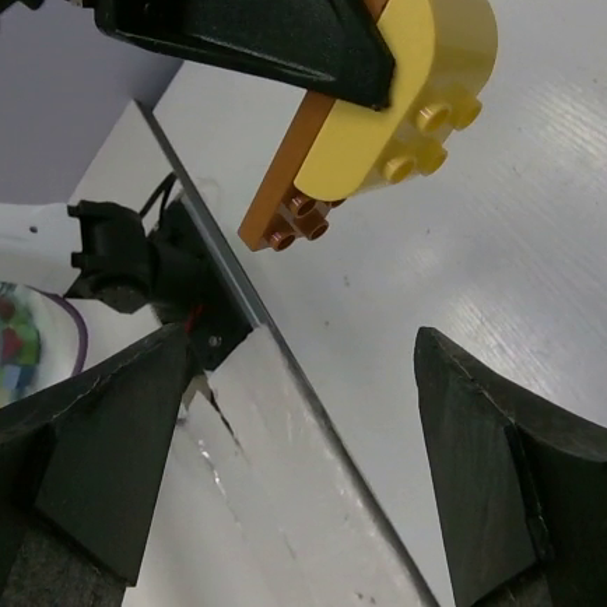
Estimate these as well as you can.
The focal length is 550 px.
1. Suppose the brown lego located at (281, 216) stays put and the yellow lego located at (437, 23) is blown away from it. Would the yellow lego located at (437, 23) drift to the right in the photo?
Yes
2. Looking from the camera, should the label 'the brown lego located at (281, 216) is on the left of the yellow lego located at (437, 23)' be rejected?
No
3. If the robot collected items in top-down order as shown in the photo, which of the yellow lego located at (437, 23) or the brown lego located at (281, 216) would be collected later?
The brown lego
